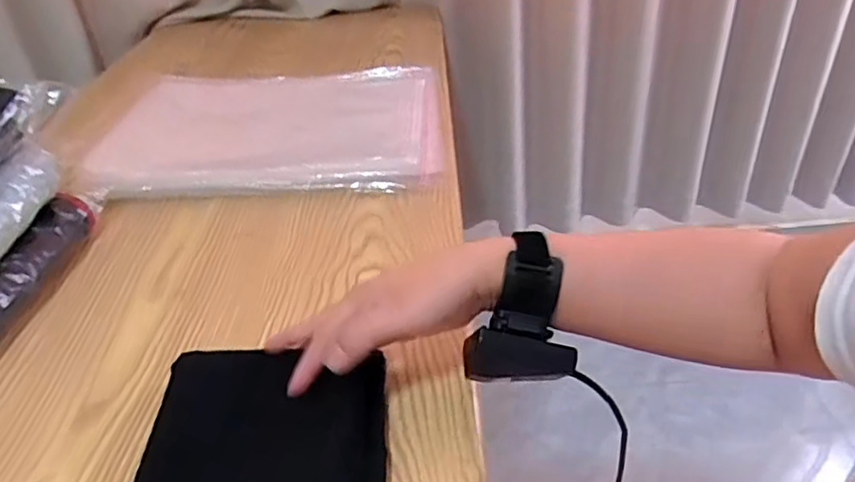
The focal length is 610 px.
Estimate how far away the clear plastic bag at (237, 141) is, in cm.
77.1
